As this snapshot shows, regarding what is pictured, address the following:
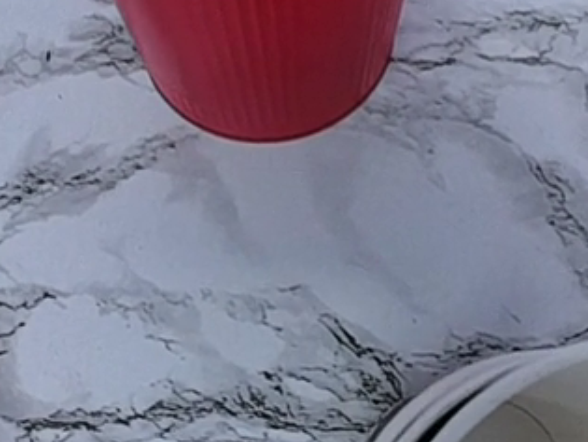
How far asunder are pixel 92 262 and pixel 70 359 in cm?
3.8

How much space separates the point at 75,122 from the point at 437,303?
0.532 ft

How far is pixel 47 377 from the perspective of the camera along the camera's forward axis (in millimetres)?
233

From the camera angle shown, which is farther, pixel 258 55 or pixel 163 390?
pixel 163 390

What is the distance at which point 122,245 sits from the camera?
0.799ft

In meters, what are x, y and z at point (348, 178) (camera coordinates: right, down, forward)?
(0.021, -0.017, 0.248)

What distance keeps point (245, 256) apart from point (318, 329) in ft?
0.126

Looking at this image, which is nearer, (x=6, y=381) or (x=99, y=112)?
(x=6, y=381)

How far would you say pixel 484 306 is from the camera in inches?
9.27

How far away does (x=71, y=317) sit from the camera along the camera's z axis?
23.8 cm

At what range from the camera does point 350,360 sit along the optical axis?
0.232m

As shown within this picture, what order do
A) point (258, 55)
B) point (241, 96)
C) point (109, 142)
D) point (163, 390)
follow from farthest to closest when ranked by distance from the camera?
point (109, 142) > point (163, 390) > point (241, 96) > point (258, 55)

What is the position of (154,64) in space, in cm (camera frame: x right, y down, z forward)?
(-5.1, -5.5, 22.3)

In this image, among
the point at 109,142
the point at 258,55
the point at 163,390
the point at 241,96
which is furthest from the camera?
the point at 109,142

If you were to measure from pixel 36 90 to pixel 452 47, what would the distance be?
178 mm

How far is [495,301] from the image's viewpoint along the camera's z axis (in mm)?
236

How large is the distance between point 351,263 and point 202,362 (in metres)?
0.067

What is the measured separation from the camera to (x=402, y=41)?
0.260 m

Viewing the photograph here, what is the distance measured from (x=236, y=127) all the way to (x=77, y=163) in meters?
0.068

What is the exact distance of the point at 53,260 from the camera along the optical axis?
243mm

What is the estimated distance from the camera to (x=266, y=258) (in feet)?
0.792

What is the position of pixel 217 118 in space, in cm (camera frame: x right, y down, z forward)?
(-2.8, -3.7, 23.3)

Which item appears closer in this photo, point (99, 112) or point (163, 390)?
point (163, 390)
